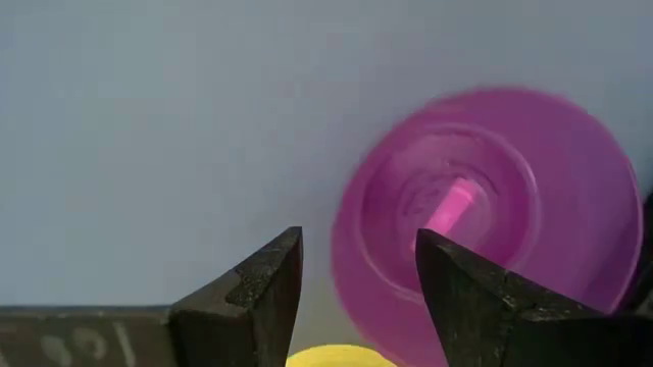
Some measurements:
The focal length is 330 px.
my fingertips and the purple bowl at pixel (480, 220), less than 5 cm apart?
Options: No | Yes
No
